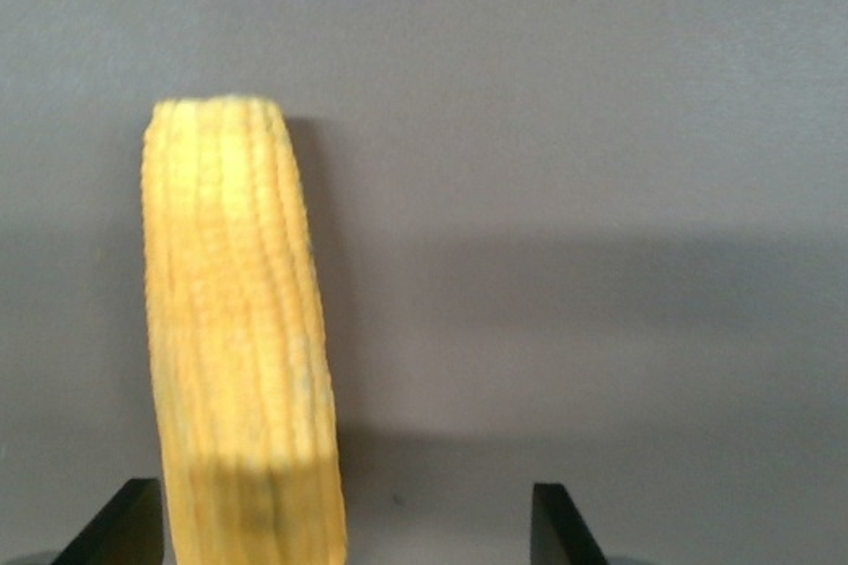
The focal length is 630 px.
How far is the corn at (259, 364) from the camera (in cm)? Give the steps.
Actual span: about 4.6 cm
Opposite edges: (153, 378), (324, 357)
Span in pixels = sqrt((324 - 153)^2 + (378 - 357)^2) = 172 px
Depth = focal length * actual span / span in pixels = 630 * 4.6 / 172 = 16.8 cm
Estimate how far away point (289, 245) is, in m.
0.166
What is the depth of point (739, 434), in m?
0.210
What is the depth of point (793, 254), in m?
0.199
